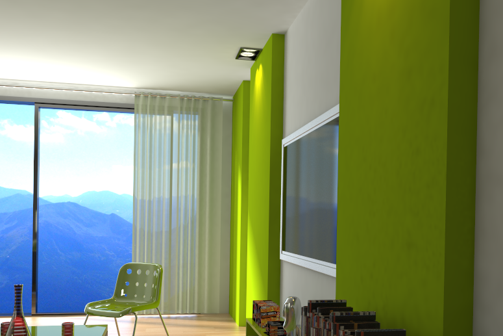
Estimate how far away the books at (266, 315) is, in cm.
427.3
